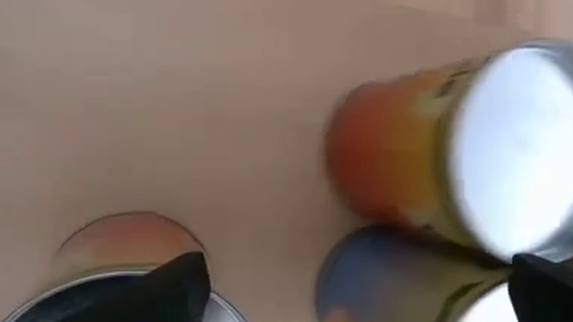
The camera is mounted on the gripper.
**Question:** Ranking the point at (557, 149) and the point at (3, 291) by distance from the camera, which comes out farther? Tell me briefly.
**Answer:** The point at (3, 291) sits farther back.

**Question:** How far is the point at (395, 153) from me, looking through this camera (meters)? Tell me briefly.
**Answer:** Maybe 0.175 m.

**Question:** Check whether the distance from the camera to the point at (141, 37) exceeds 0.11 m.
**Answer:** yes

